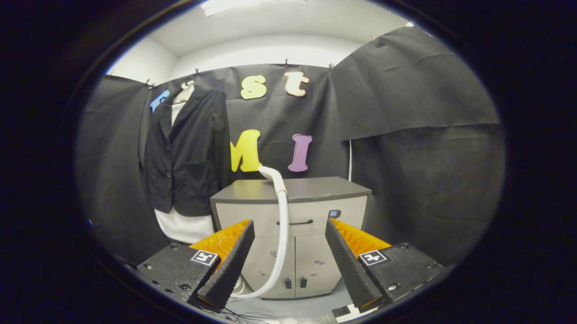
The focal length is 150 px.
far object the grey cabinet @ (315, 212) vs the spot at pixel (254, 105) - the spot at pixel (254, 105)
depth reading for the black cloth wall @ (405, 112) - 18.2in
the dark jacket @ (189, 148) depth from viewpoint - 17.8in
